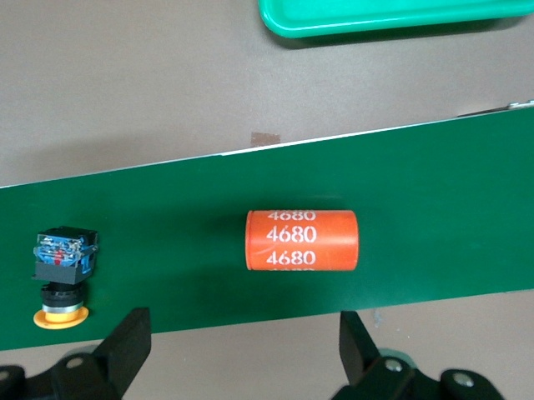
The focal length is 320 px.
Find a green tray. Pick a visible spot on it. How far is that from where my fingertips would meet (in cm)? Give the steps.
Where the fingertips would meet: pixel (247, 318), depth ≈ 16.4 cm
Green tray: pixel (292, 18), depth ≈ 30.0 cm
Ahead = object depth - fingertip depth = 30.0 - 16.4 = 13.6 cm
Right of the fingertips ≈ 3.3 cm
Down from the fingertips ≈ -23.1 cm
Distance = √(ahead² + right² + down²) = √(13.6² + 3.3² + (-23.1)²) = 27.0 cm
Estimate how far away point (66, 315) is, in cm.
26.6
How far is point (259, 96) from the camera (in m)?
0.318
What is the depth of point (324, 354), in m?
0.364
